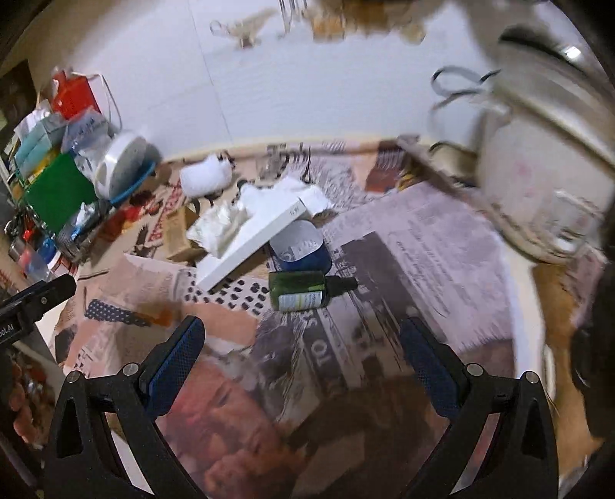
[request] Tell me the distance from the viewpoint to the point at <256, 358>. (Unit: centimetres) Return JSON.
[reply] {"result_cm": 21.8}
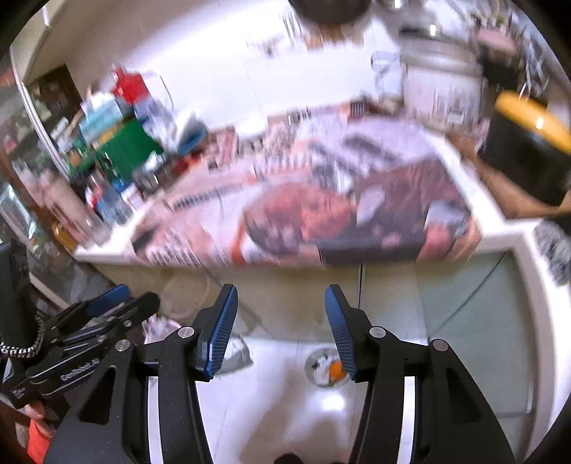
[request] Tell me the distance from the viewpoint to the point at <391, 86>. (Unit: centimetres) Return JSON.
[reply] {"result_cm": 52.4}
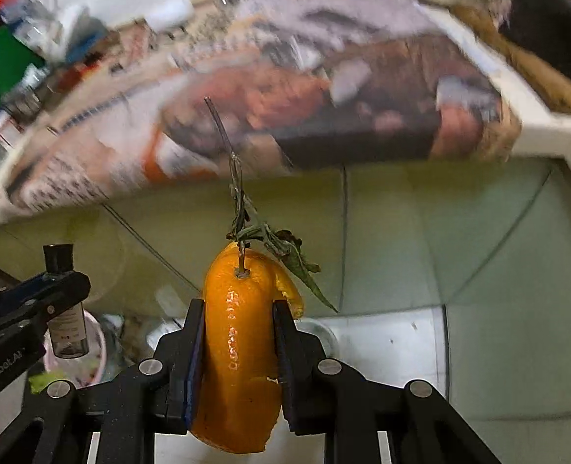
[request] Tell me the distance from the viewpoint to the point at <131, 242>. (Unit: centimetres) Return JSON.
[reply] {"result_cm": 46.7}
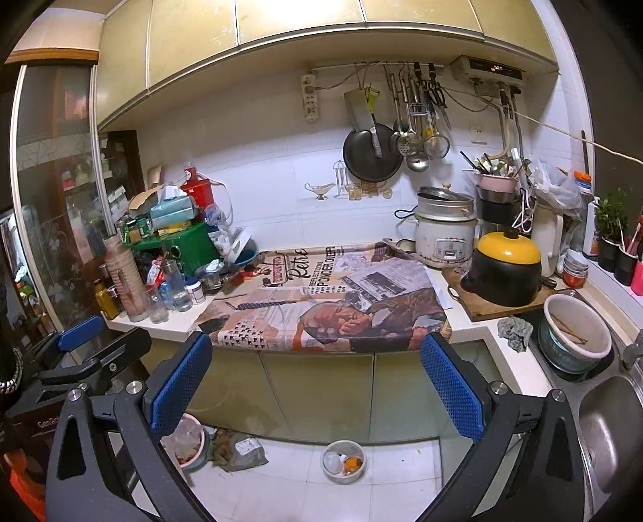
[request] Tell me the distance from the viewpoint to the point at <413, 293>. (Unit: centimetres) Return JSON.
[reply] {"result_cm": 72.1}
